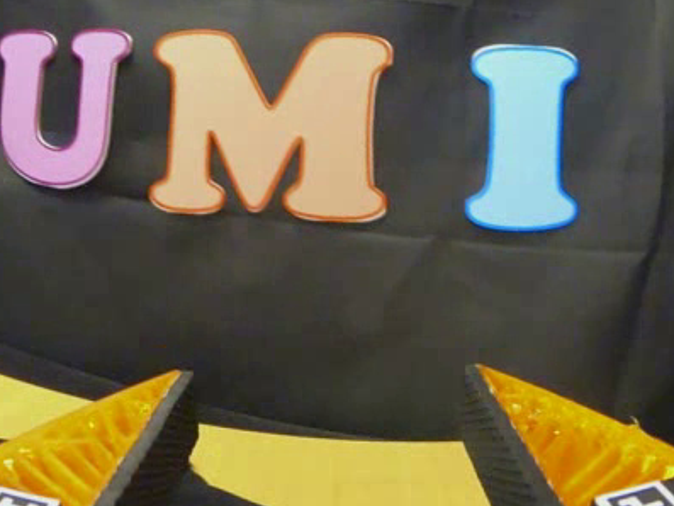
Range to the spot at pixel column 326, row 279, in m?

Approx. 0.775 m.

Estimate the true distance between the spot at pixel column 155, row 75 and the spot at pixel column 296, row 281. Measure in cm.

Approx. 41.2 cm.

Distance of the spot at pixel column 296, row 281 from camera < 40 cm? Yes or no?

No.

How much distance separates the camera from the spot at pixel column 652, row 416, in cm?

Approx. 73.2 cm.

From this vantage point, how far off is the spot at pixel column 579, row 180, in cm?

Approx. 72.3 cm.

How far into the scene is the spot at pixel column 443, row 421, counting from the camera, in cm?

Approx. 75.5 cm.

